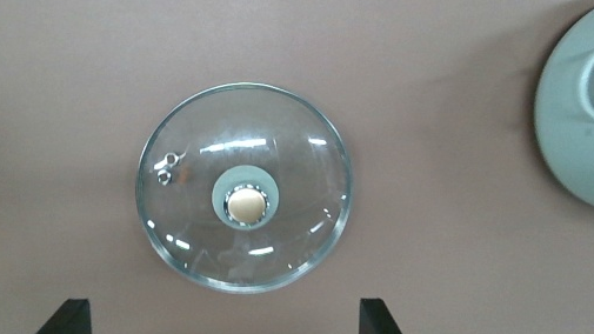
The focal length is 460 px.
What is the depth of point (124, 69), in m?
0.478
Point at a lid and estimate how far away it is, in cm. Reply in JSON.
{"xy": [245, 173], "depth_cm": 45.9}
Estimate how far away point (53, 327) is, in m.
0.130
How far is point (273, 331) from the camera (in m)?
0.530
